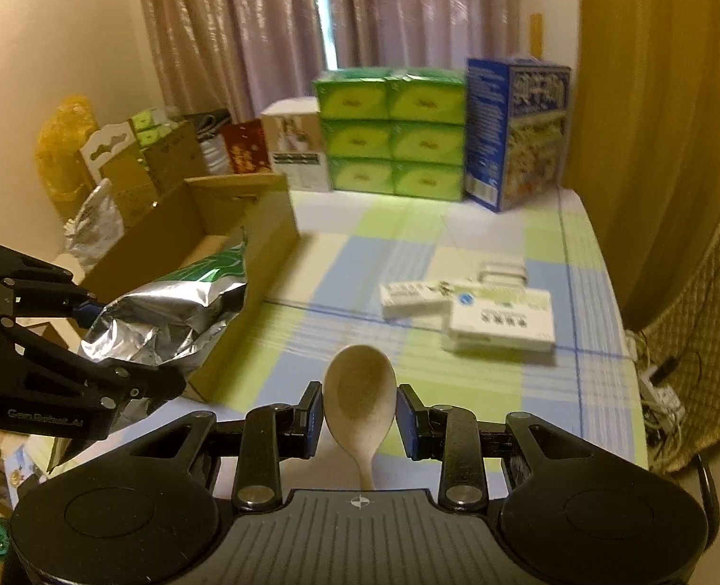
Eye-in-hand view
quick q: point <350, 19> farther from cam than point <126, 60>? Answer: No.
Estimate how far from the lens point <95, 129> is. Tell me briefly. Answer: The depth is 111.9 centimeters.
i need the depth for point <280, 279>
Tell me briefly. Answer: 53.3 centimeters or so.
Need depth of point <301, 72> from the camera. Tell me briefly. Answer: Its depth is about 139.8 centimeters.
Is point <423, 201> nearer to the point the photo was taken from than point <216, 90>? Answer: Yes.
Distance, point <95, 129> to point <423, 201>? Tell me briefly. Answer: roughly 147.9 centimeters
